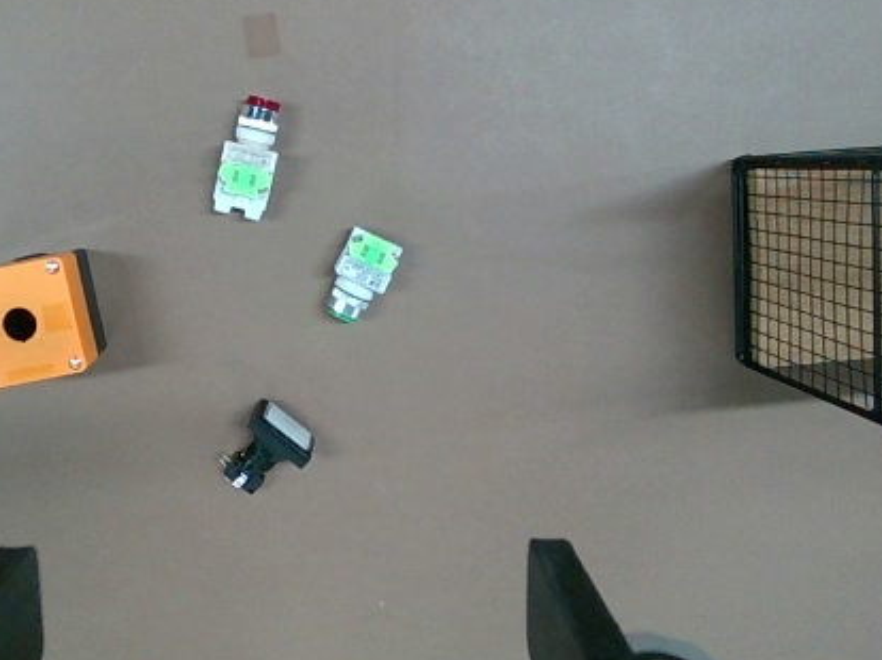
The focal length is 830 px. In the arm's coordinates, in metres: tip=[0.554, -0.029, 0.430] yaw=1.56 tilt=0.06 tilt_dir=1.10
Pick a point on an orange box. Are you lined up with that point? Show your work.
Orange box: pixel (28, 309)
Where the gripper would land: (295, 267)
Offset right in the picture ≈ -0.171 m
Offset up in the picture ≈ -0.013 m
Picture right, in the arm's axes = (cos(yaw), sin(yaw)) = (cos(1.56), sin(1.56)) = (0.011, 1.000)
Picture up, in the arm's axes = (-sin(yaw), cos(yaw)) = (-1.000, 0.011)
Move = offset right × picture right + offset up × picture up = -0.171 × (0.011, 1.000) + (-0.013) × (-1.000, 0.011) = (0.011, -0.171) m
New position = tip + move = (0.554, -0.029) + (0.011, -0.171) = (0.565, -0.200) m
Length of the move = √(0.011² + (-0.171)²) = 0.171 m
Lined up (within 0.02 m)? 0.171 ≥ 0.02, so no
